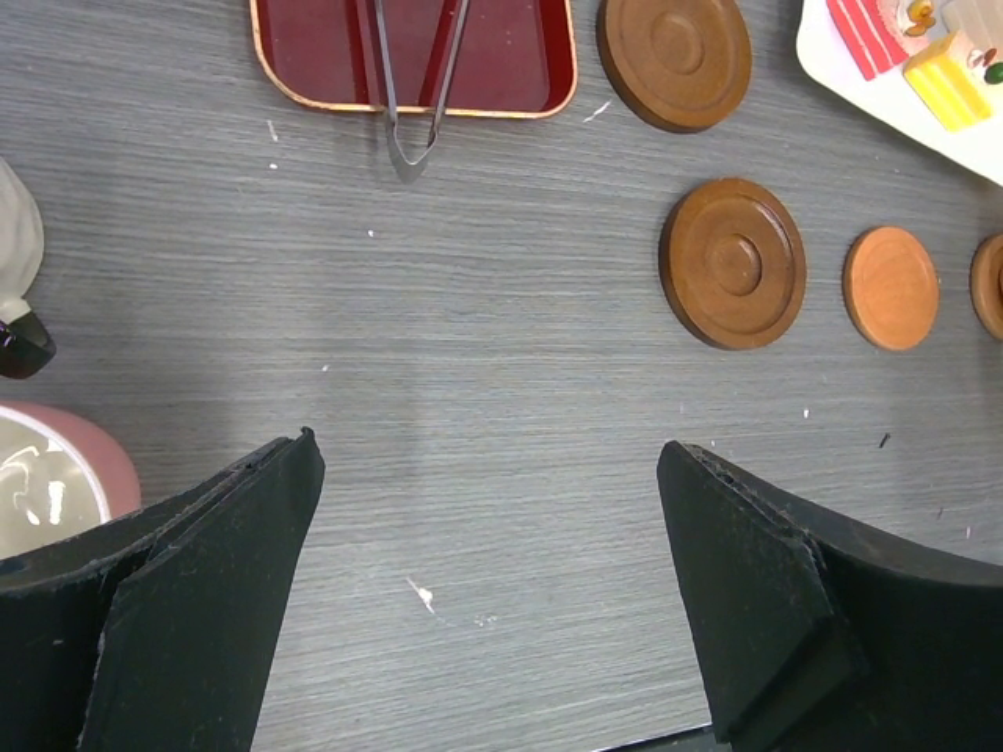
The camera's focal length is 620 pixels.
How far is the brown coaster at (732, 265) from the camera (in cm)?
39.3
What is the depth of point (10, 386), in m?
0.256
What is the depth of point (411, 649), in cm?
31.0
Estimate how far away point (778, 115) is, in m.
0.417
